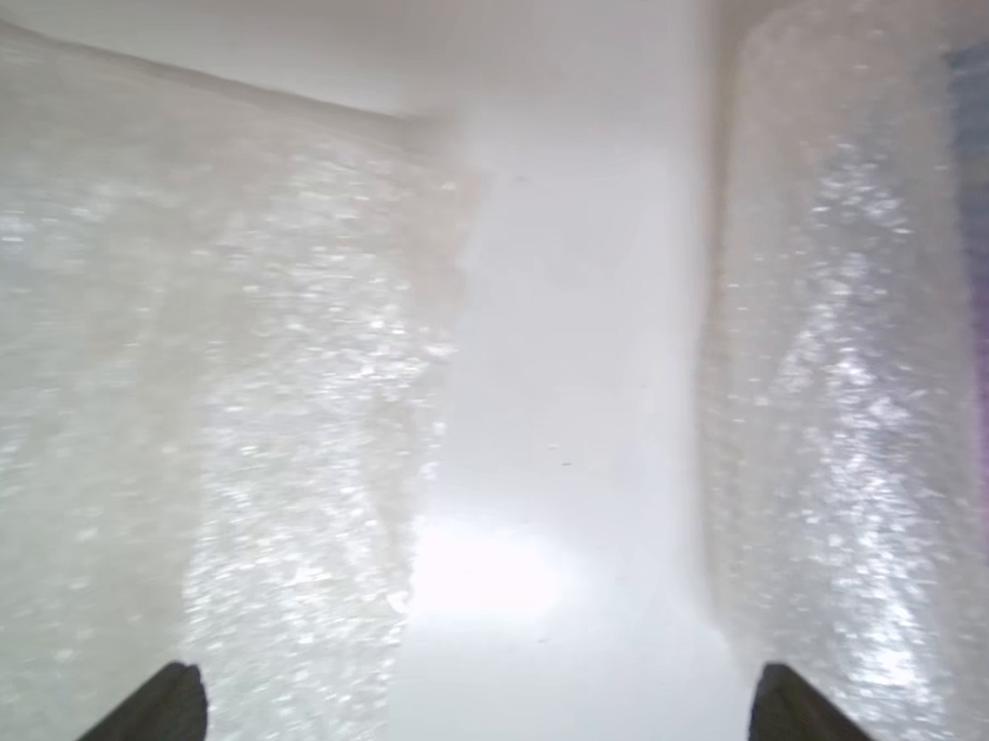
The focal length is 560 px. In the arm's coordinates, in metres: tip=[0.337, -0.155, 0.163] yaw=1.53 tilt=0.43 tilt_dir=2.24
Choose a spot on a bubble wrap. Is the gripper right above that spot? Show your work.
Bubble wrap: at (70, 291)
Spot straight below the gripper: (364, 438)
Offset right in the image ≈ -0.096 m
Offset up in the image ≈ 0.059 m
Image right, in the arm's axes = (cos(yaw), sin(yaw)) = (cos(1.53), sin(1.53)) = (0.041, 0.999)
Image up, in the arm's axes = (-sin(yaw), cos(yaw)) = (-0.999, 0.041)
Move = offset right × image right + offset up × image up = -0.096 × (0.041, 0.999) + 0.059 × (-0.999, 0.041) = (-0.063, -0.093) m
Goal = tip + move = (0.337, -0.155) + (-0.063, -0.093) = (0.274, -0.248) m
Length of the move = √((-0.063)² + (-0.093)²) = 0.112 m
Lined up (within 0.02 m)? 0.112 ≥ 0.02, so no
